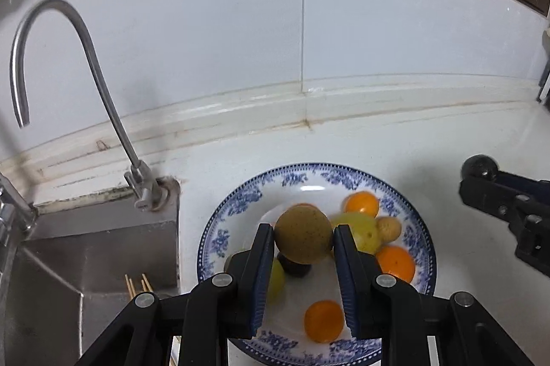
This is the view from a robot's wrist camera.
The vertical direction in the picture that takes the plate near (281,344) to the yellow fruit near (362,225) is up.
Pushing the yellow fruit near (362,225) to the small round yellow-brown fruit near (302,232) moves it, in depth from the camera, closer
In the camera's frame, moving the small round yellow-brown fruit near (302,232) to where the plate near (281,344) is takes 16 mm left, 107 mm down and 51 mm forward.
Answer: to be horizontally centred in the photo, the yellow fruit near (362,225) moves left.
